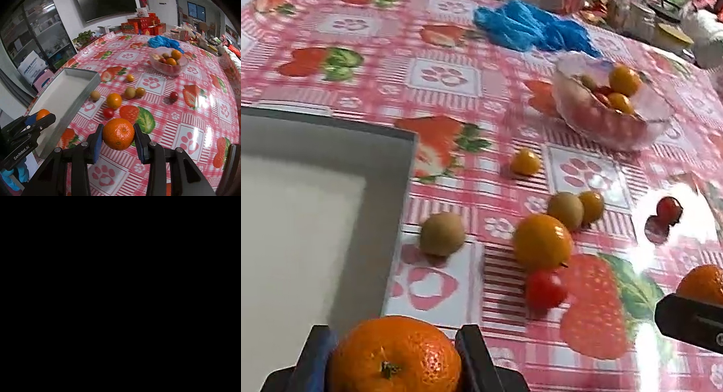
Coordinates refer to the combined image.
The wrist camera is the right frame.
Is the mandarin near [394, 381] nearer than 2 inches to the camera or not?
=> No.
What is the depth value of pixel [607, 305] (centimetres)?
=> 24.2 centimetres.
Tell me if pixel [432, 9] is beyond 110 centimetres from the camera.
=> No.
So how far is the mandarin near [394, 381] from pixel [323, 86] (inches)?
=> 12.9 inches.
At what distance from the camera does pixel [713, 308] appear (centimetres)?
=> 14.3 centimetres.
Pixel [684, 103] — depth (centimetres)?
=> 53.4 centimetres.
